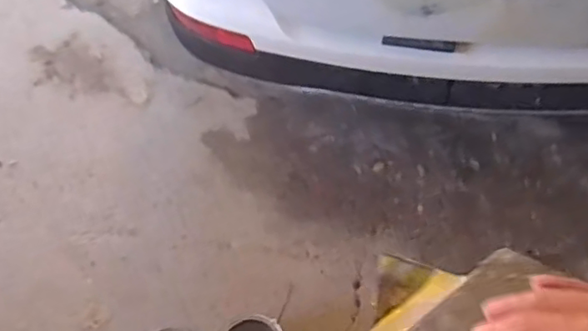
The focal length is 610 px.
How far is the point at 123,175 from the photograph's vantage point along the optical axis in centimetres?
181.7

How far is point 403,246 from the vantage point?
5.263 ft

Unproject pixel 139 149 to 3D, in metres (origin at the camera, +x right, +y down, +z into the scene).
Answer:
(-0.474, -0.044, 1.860)

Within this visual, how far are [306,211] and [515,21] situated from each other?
76.6 cm

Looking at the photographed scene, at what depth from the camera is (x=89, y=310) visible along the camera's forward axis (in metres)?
1.55

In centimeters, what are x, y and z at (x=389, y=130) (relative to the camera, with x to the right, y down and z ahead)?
(28.5, -9.9, 193.4)

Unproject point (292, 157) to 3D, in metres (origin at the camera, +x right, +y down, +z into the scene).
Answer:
(-0.010, -0.017, 1.890)

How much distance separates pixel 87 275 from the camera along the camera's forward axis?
1.60 metres

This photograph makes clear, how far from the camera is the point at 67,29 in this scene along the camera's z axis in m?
2.13

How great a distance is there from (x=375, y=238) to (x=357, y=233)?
0.179 ft

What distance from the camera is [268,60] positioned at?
1.48 meters

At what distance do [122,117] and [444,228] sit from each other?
102.2 cm

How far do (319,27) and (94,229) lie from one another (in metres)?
0.85

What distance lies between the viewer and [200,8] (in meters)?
1.41

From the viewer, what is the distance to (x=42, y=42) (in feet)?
6.88

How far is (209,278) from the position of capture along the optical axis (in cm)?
164.4

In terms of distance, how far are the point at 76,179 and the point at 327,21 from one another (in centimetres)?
92.0

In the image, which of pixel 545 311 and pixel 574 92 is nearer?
pixel 545 311

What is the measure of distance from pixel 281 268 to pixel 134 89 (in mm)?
756
